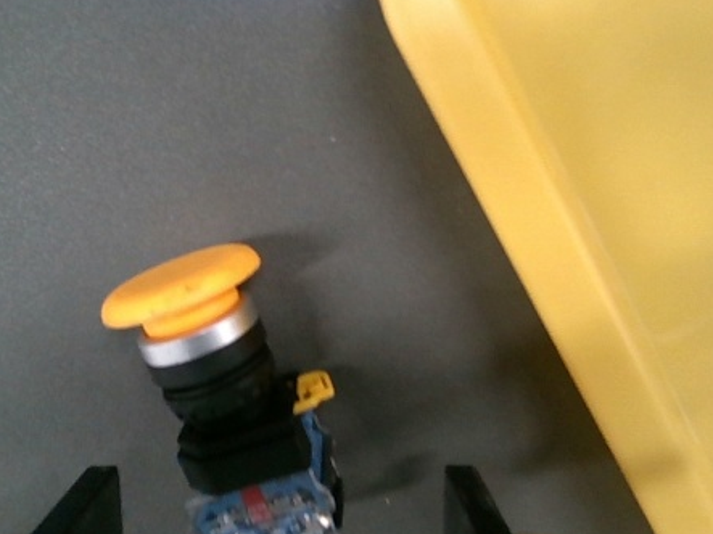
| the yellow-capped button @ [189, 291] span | 3.8 cm. |
